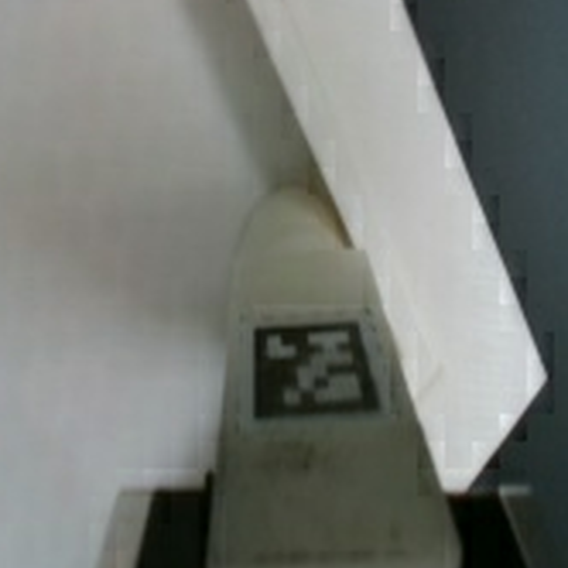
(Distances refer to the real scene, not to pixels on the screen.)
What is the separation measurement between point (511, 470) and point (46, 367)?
0.478ft

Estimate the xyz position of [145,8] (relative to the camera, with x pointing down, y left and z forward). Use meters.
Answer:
(-0.040, 0.036, 0.139)

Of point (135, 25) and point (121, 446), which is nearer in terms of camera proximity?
point (135, 25)

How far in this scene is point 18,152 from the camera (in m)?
0.143

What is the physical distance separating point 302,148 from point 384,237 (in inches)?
1.23

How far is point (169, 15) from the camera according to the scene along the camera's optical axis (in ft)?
0.457

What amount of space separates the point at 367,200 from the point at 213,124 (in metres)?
0.045

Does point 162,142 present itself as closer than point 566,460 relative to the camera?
Yes

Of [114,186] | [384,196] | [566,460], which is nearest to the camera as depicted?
[384,196]

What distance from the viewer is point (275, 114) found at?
0.146m

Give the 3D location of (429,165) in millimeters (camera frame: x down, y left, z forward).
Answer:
(-16, -34, 126)

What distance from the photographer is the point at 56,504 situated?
0.164m

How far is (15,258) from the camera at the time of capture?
0.149m

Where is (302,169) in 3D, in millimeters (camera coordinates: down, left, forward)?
(-18, -5, 150)

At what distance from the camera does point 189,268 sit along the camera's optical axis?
0.503 feet

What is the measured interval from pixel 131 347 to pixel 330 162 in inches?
2.70

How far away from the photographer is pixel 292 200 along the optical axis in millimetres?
142

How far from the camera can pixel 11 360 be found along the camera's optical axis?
15.5 cm

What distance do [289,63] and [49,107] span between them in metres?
0.067

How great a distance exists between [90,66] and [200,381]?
0.190ft

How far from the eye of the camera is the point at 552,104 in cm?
15.6

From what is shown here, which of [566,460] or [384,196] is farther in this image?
[566,460]

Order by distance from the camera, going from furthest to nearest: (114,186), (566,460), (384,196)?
(566,460) → (114,186) → (384,196)
